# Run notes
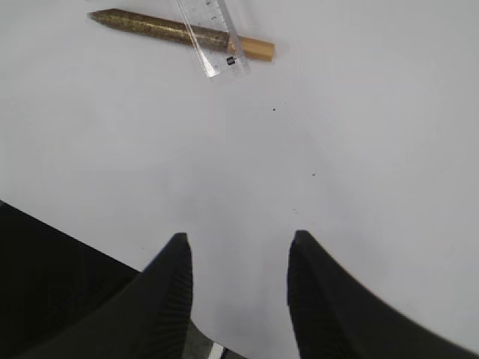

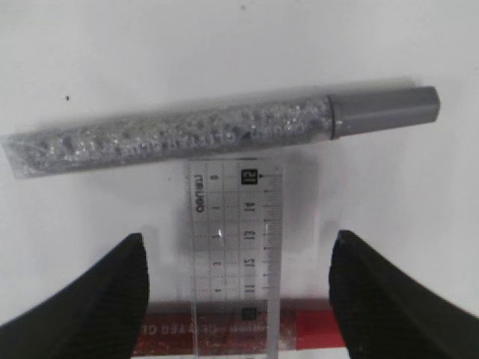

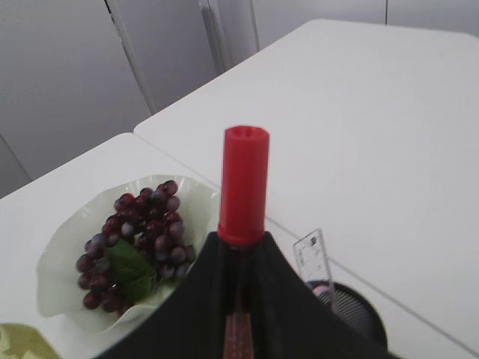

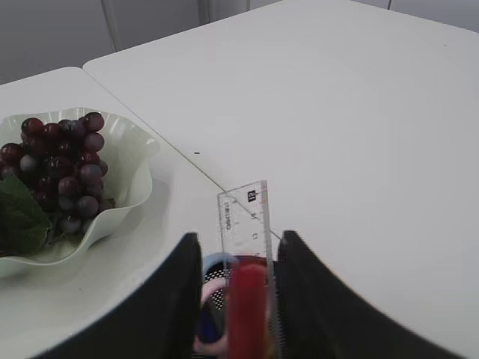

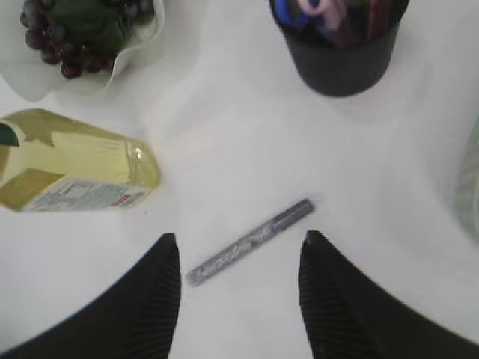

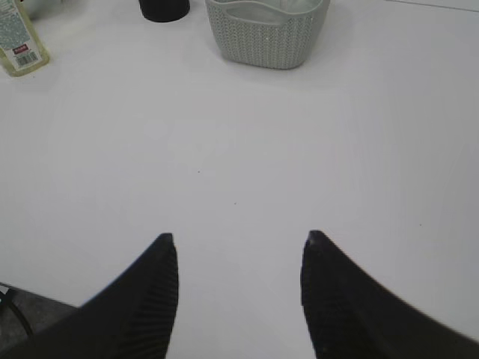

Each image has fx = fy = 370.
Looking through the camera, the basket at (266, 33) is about 45.2 cm away.
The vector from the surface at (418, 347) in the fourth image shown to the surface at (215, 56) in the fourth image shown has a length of 63.2 cm.
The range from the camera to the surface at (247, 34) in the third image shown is 130.9 cm.
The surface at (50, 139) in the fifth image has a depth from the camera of 23.3 cm.
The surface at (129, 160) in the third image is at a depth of 66.0 cm.
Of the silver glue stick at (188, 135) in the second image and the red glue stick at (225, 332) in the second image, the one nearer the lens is the silver glue stick.
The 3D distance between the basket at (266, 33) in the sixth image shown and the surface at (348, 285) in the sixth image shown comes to 41.4 cm.
